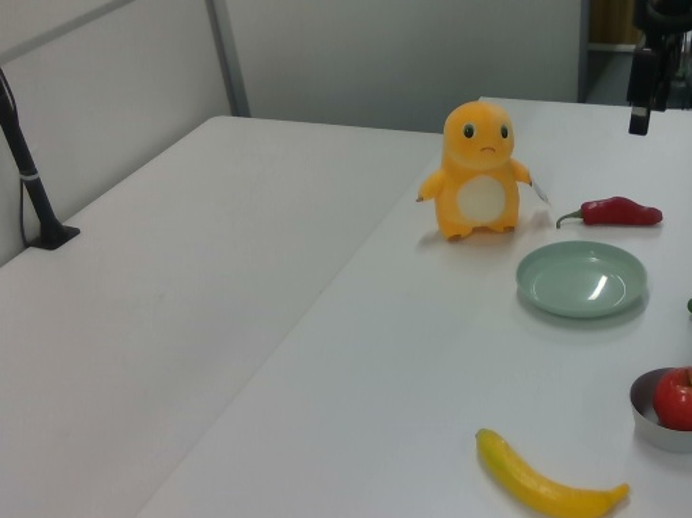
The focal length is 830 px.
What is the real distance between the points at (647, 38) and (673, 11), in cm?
3.9
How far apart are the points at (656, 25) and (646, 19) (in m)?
0.013
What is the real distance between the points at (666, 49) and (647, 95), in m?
0.072
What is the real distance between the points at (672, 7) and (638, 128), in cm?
13.7
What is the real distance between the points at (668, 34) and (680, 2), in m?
0.036
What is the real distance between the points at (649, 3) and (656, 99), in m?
0.155
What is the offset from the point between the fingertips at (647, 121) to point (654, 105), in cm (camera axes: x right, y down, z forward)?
1.6, -2.8, 3.0
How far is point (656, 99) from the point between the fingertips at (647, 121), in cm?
4.5
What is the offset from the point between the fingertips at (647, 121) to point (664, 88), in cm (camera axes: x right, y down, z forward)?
2.4, -4.4, 1.4
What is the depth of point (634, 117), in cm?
97.8
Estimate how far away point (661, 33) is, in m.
0.935
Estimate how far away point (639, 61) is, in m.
0.932
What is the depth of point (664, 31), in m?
0.933
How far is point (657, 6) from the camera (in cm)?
92.2
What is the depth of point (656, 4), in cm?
92.2
